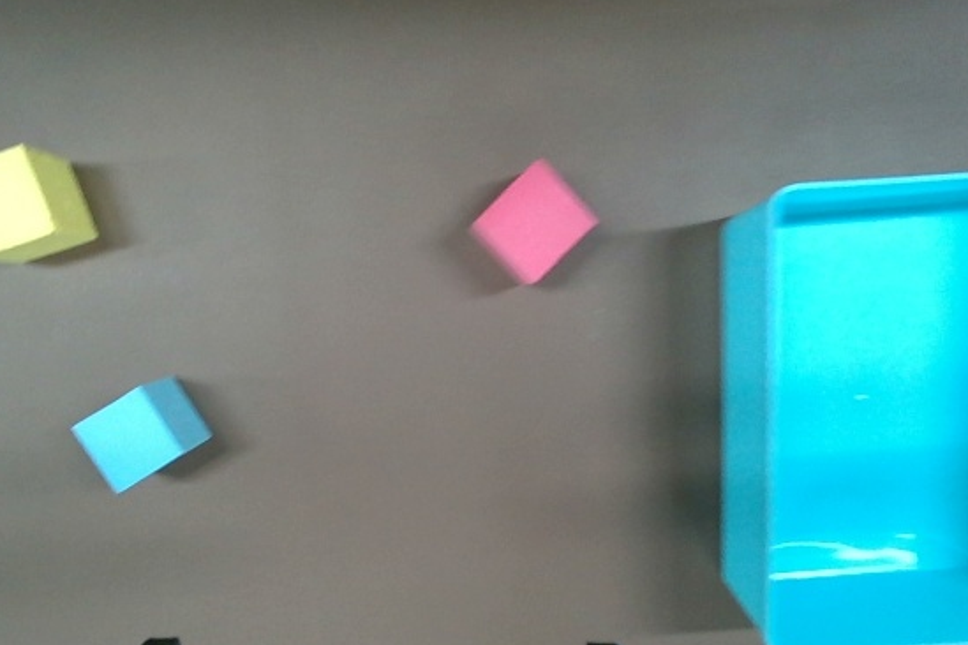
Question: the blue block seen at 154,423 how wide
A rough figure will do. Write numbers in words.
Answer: six centimetres

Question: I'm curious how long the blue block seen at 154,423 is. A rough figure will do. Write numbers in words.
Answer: eight centimetres

